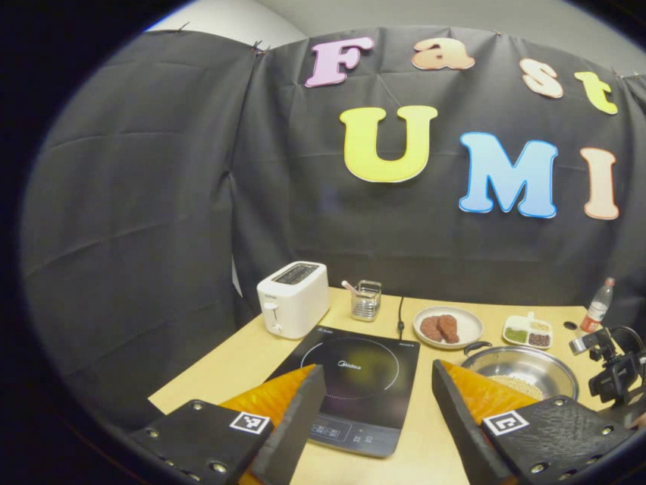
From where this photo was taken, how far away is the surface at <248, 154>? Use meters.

0.998

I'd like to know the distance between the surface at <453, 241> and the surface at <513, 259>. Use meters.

0.251

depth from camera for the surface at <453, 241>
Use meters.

0.762

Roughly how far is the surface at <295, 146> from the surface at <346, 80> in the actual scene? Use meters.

0.380

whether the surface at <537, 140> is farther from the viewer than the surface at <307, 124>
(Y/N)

N.

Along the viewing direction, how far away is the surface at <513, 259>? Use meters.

0.674

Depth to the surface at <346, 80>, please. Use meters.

0.778

